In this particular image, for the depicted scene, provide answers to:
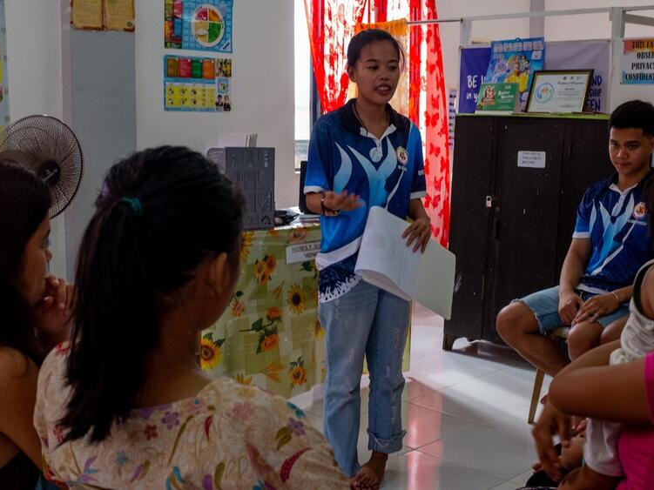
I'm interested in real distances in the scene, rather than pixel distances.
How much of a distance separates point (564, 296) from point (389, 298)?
2.59 ft

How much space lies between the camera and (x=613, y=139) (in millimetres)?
3177

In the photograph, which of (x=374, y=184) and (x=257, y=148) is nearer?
(x=374, y=184)

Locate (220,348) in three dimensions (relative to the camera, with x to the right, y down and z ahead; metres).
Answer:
(-0.43, 0.42, 3.41)

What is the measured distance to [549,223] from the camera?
443 centimetres

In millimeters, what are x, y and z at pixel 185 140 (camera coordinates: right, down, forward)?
(-727, -539, 4313)

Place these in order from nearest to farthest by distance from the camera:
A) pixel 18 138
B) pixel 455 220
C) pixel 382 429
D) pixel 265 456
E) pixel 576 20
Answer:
pixel 265 456 → pixel 18 138 → pixel 382 429 → pixel 455 220 → pixel 576 20

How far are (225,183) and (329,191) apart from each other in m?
1.67

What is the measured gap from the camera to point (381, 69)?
2849mm

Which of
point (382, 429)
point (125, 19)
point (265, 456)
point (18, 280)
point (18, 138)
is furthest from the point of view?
point (125, 19)

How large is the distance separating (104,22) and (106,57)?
155 mm

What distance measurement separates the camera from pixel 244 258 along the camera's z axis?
344 centimetres

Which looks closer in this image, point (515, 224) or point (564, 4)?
point (515, 224)

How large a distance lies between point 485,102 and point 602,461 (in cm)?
353

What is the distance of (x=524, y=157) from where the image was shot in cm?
449

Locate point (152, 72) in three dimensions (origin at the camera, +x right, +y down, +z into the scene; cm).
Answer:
(-86, -85, 412)

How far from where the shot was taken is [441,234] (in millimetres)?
7122

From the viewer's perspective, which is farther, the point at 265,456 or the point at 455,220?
the point at 455,220

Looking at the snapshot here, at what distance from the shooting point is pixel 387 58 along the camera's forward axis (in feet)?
9.38

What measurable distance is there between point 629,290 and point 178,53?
8.11 feet

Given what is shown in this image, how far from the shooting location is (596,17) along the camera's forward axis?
8243 millimetres

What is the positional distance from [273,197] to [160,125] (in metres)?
0.92

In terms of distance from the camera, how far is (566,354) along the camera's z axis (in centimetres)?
432
